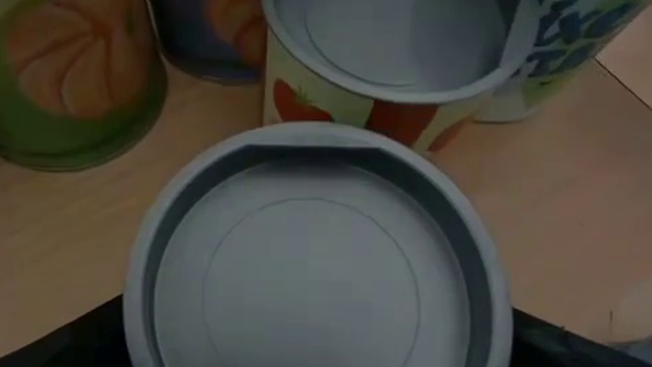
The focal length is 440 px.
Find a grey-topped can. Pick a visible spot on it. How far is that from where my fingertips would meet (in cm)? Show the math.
Where the fingertips would meet: at (308, 301), depth ≈ 11.0 cm
Grey-topped can: at (320, 310), depth ≈ 7.6 cm
Ahead = object depth - fingertip depth = 7.6 - 11.0 = -3.4 cm
Right of the fingertips ≈ -0.1 cm
Down from the fingertips ≈ -0.4 cm
Total distance = √(ahead² + right² + down²) = √((-3.4)² + (-0.1)² + (-0.4)²) = 3.4 cm
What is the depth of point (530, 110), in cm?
15.0
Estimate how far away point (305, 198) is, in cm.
8.1
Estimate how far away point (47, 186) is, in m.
0.139
